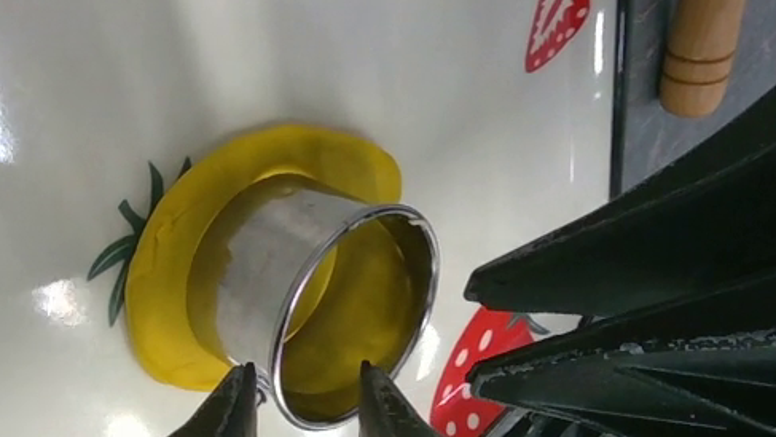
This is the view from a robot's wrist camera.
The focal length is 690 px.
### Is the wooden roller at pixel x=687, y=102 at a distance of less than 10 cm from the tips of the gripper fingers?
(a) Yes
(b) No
(b)

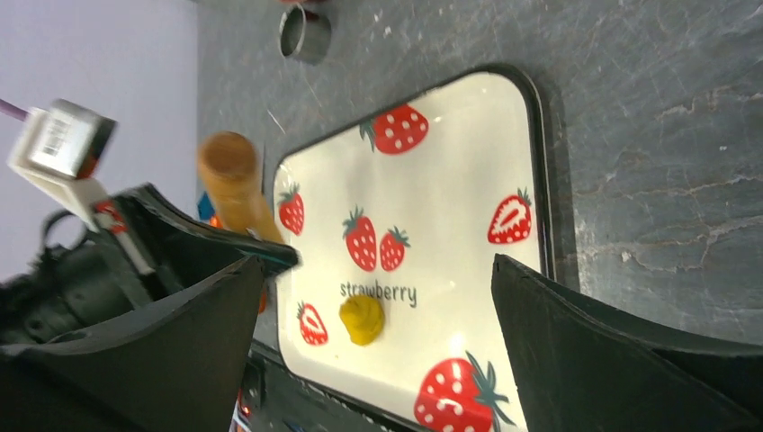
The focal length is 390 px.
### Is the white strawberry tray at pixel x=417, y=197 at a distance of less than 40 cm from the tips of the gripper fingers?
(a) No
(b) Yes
(b)

